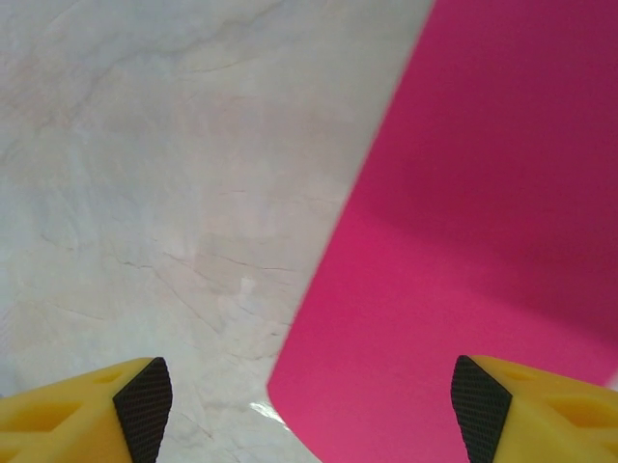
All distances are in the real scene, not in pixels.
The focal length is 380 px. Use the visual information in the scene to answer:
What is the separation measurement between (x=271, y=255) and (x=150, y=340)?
0.391ft

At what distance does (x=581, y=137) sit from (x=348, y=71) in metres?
0.078

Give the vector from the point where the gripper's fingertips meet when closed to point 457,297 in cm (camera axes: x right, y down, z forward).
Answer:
(5.1, -1.3, 3.7)

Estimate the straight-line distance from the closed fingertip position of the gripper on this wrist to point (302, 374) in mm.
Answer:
86

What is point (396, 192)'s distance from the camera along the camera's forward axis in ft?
0.447

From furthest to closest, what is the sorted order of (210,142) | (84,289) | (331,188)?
(84,289), (210,142), (331,188)

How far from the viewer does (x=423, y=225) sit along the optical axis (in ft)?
0.435

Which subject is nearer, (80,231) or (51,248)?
(80,231)

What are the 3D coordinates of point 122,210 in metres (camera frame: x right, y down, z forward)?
(-0.112, -0.014, 0.232)

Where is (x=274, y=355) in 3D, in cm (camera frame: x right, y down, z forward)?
(-1.4, 5.8, 18.1)

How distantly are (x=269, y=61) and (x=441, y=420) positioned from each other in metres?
0.156

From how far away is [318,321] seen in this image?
164 millimetres

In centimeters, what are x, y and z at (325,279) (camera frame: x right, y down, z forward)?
(0.9, 1.9, 15.8)

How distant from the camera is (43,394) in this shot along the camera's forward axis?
0.071 meters

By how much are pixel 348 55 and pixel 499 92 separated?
0.178 ft

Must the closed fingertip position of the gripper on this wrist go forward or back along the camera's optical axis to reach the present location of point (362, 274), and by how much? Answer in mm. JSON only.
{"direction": "forward", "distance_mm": 56}

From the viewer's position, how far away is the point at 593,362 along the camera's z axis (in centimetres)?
11.1

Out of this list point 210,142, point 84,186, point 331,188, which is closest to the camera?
point 331,188

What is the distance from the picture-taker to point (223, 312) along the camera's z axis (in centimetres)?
19.6

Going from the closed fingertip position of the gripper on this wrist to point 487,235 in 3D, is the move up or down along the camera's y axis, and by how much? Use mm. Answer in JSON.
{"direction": "up", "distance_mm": 34}

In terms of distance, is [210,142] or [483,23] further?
[210,142]

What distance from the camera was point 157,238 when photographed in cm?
21.7

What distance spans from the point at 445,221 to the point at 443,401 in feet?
0.218

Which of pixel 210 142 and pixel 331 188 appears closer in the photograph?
pixel 331 188

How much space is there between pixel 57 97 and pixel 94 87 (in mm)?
47

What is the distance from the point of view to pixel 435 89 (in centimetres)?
12.3

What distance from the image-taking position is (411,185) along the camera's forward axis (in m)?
0.133
